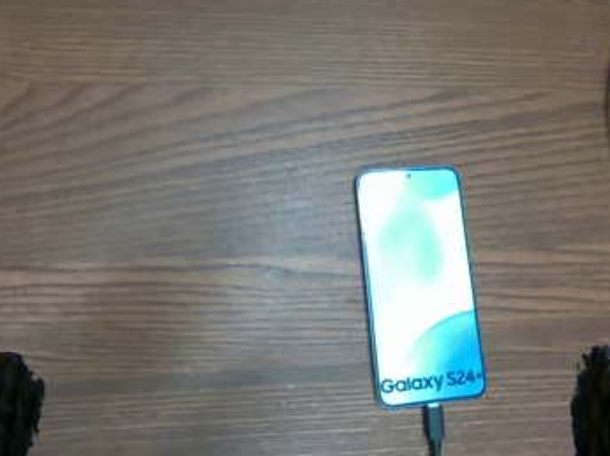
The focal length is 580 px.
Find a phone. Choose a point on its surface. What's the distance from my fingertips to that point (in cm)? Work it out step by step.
Where the fingertips would meet: at (308, 386), depth ≈ 9.5 cm
Phone: at (427, 353), depth ≈ 38.1 cm
Ahead = object depth − fingertip depth = 38.1 − 9.5 = 28.6 cm
Right of the fingertips ≈ 7.6 cm
Down from the fingertips ≈ 7.9 cm
Straight-line distance = √(ahead² + right² + down²) = √(28.6² + 7.6² + 7.9²) = 30.6 cm
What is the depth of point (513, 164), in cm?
42.8
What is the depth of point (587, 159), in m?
0.440
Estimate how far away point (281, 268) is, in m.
0.384
